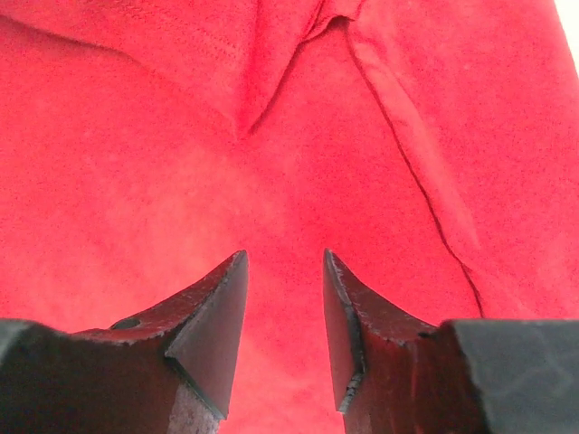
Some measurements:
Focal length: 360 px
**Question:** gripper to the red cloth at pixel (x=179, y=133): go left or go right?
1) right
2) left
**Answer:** 2)

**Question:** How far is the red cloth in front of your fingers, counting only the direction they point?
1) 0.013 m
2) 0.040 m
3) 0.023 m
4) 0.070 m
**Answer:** 4)

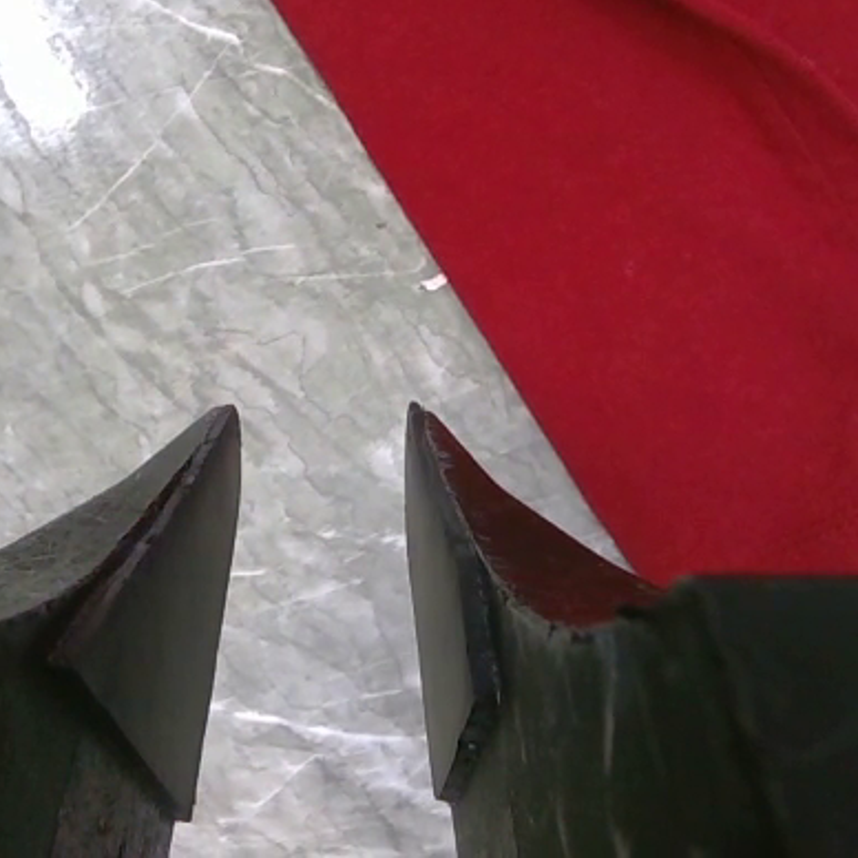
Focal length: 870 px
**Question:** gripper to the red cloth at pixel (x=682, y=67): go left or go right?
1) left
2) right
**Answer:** 2)

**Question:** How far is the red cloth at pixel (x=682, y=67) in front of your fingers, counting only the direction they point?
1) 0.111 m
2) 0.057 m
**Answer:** 1)

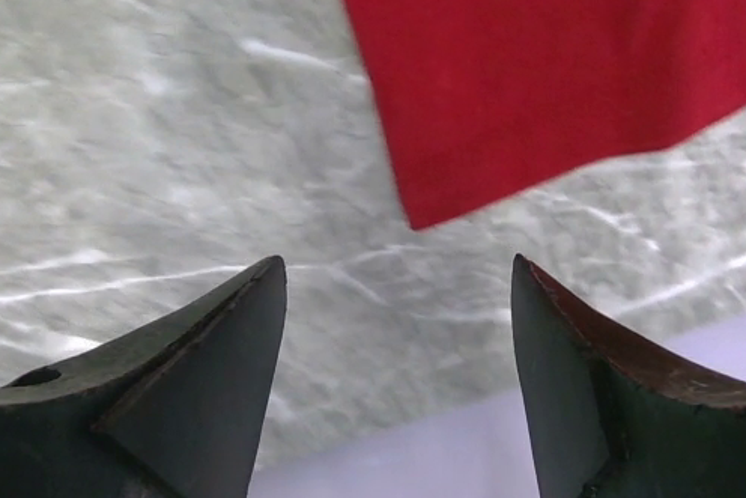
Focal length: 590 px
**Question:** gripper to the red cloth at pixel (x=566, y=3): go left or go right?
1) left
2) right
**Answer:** 2)

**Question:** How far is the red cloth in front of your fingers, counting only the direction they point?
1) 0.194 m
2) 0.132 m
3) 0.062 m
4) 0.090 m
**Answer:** 3)

